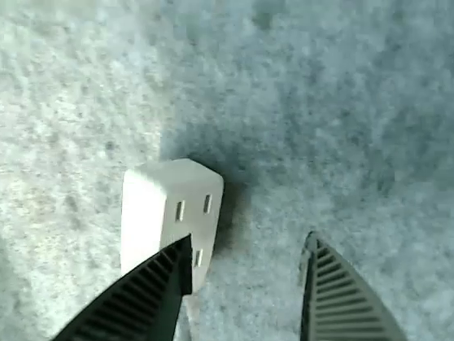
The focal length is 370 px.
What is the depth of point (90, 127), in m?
0.132
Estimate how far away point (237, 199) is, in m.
0.141
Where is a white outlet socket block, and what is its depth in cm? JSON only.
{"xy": [166, 214], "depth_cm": 11.6}
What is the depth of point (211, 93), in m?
0.125
